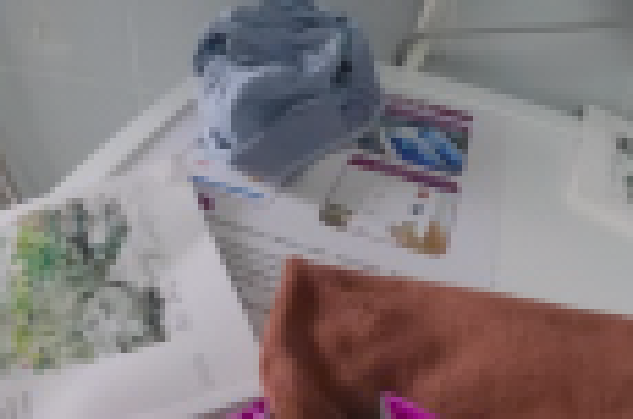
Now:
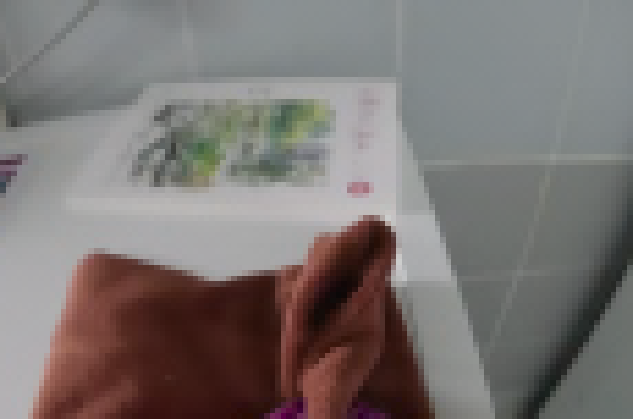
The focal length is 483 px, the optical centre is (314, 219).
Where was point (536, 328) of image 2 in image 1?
out of view
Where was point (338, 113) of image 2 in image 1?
out of view
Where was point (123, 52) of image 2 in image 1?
[577, 62]
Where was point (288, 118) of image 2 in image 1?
out of view
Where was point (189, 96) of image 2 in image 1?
out of view
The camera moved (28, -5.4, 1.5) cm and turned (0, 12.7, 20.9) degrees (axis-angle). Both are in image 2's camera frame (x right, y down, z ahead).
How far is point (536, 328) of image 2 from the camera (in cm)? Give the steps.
Match in image 1: out of view, so can't triangulate
Depth by eye ≈ 75.8 cm
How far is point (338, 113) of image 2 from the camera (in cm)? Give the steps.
Match in image 1: out of view, so can't triangulate
Depth by eye ≈ 37.7 cm
